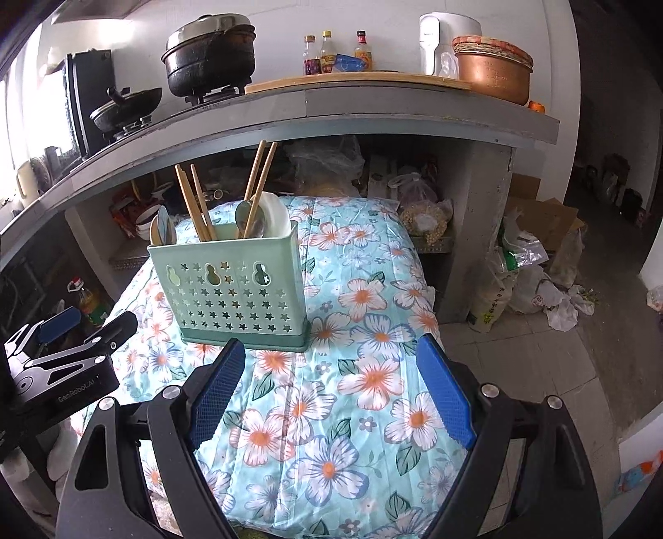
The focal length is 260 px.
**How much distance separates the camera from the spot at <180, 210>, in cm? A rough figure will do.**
Somewhere near 83 centimetres.

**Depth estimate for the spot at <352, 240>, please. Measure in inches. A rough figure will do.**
It's about 17 inches away.

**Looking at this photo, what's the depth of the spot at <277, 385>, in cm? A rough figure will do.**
The spot at <277, 385> sits about 27 centimetres away.

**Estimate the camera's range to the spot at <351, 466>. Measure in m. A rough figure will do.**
That's 0.19 metres.

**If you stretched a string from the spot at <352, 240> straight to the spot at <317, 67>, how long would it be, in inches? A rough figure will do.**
~30 inches

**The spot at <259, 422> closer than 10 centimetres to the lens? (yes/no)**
No

